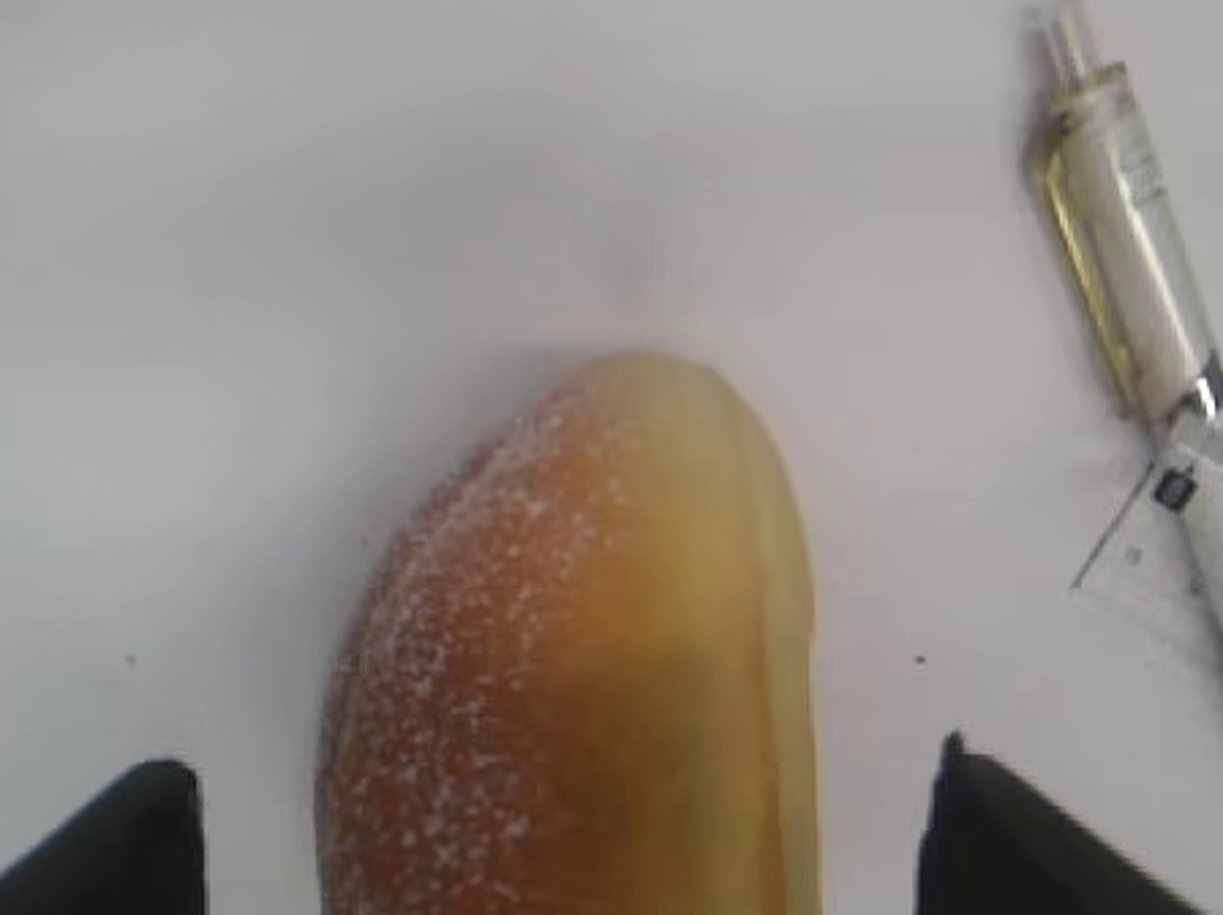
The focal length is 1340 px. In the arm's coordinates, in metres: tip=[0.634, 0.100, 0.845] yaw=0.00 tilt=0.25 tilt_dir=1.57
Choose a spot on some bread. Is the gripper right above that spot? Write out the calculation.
Bread: at (570, 878)
Spot straight below the gripper: (560, 774)
Error right in the picture ≈ 0.001 m
Error up in the picture ≈ -0.011 m
Picture right, in the arm's axes = (cos(yaw), sin(yaw)) = (cos(0.00), sin(0.00)) = (1.000, 0.000)
Picture up, in the arm's axes = (-sin(yaw), cos(yaw)) = (0.000, 1.000)
Move = error right × picture right + error up × picture up = 0.001 × (1.000, 0.000) + (-0.011) × (0.000, 1.000) = (0.001, -0.011) m
Goal = tip + move = (0.634, 0.100) + (0.001, -0.011) = (0.635, 0.089) m
Length of the move = √(0.001² + (-0.011)²) = 0.011 m
Lined up (within 0.02 m)? 0.011 < 0.02, so yes
